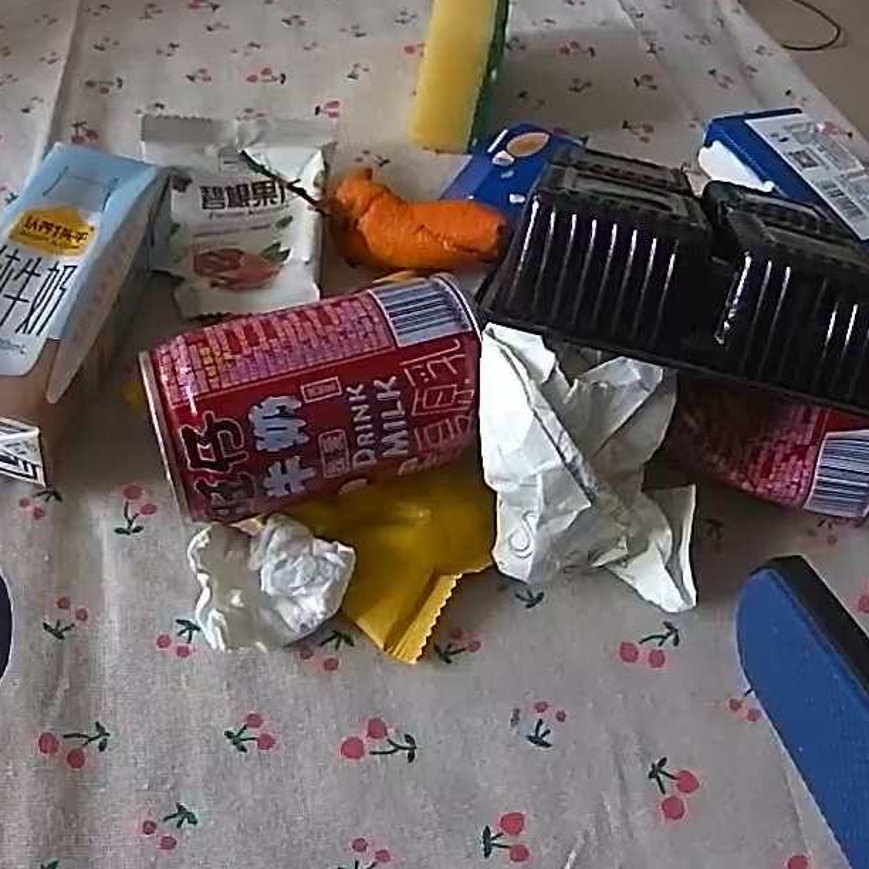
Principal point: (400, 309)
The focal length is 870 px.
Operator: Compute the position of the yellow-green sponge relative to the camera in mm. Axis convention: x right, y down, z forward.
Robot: 31, -102, 321
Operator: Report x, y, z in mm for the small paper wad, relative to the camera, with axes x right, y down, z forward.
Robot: -30, 67, 213
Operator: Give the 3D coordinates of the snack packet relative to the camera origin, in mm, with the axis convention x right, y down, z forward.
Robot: -50, -33, 312
